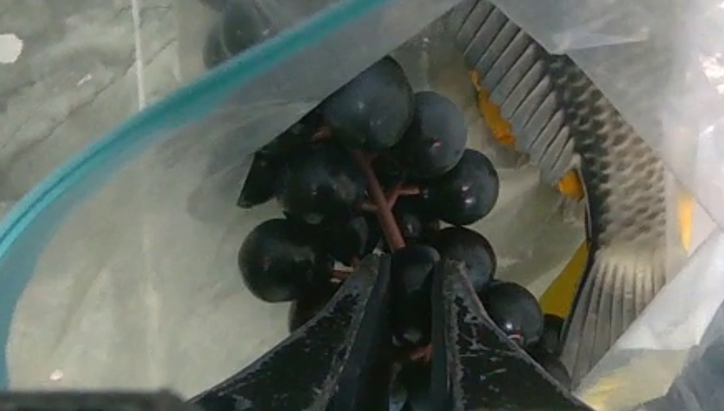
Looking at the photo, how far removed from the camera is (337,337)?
0.327 ft

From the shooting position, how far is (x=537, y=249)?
0.245 metres

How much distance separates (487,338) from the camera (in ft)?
0.318

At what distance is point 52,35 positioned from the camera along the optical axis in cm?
16.4

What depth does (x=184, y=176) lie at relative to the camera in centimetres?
18.7

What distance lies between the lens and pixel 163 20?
0.173 meters

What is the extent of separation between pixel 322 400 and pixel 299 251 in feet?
0.258

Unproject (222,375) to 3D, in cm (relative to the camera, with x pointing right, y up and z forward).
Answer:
(-3.8, -4.8, 20.7)

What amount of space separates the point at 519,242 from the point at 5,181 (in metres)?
0.153

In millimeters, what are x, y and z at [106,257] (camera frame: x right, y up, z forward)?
(-62, -13, 184)

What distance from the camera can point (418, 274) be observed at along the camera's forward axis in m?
0.137

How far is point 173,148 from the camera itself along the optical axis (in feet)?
0.596

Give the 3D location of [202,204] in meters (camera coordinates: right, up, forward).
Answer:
(-0.040, 0.000, 0.190)

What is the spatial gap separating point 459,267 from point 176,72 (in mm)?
89

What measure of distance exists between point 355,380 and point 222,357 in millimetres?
126

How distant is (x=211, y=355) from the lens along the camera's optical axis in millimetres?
204
